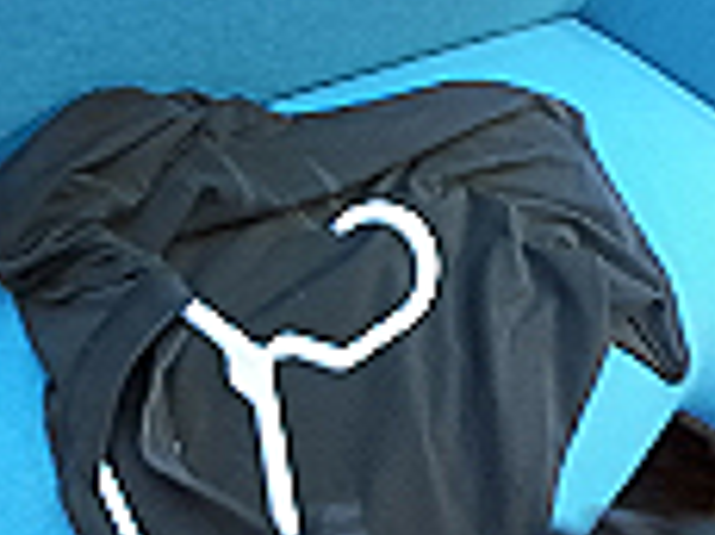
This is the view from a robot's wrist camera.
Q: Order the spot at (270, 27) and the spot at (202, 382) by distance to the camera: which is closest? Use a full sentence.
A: Between the spot at (270, 27) and the spot at (202, 382), the lens is nearest to the spot at (202, 382).
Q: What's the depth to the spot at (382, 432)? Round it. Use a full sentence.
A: Relative to the camera, the spot at (382, 432) sits at a depth of 0.43 metres.
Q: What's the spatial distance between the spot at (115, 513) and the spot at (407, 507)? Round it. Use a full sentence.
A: In the real scene, the spot at (115, 513) and the spot at (407, 507) are separated by 0.20 metres, point to point.
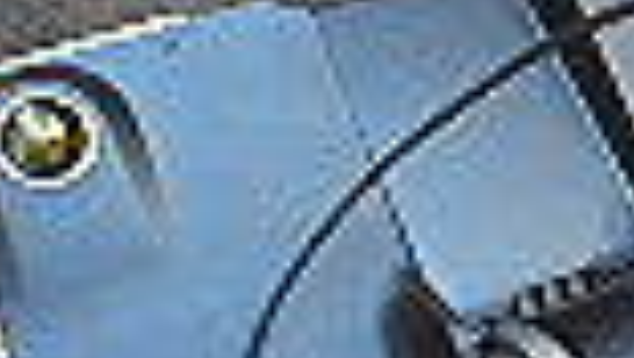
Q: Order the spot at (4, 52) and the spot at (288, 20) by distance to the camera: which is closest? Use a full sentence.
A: Between the spot at (4, 52) and the spot at (288, 20), the lens is nearest to the spot at (288, 20).
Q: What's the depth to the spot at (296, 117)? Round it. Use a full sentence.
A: Relative to the camera, the spot at (296, 117) sits at a depth of 0.46 metres.
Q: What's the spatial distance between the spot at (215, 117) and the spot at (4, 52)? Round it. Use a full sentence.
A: In the real scene, the spot at (215, 117) and the spot at (4, 52) are separated by 0.34 metres, point to point.
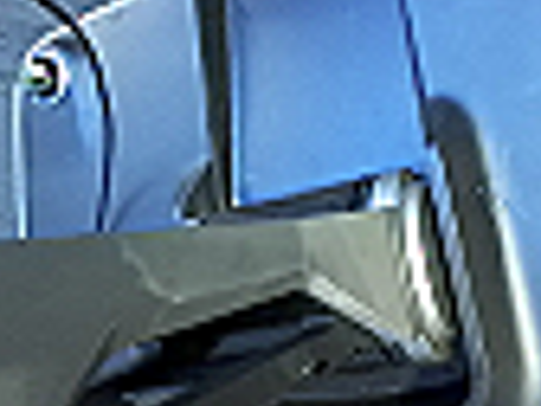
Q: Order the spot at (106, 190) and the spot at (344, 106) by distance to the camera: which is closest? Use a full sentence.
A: Between the spot at (106, 190) and the spot at (344, 106), the lens is nearest to the spot at (344, 106).
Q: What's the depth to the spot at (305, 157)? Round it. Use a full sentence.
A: Relative to the camera, the spot at (305, 157) sits at a depth of 0.49 metres.
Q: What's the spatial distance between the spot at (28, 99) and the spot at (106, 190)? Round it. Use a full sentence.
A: In the real scene, the spot at (28, 99) and the spot at (106, 190) are separated by 0.14 metres, point to point.
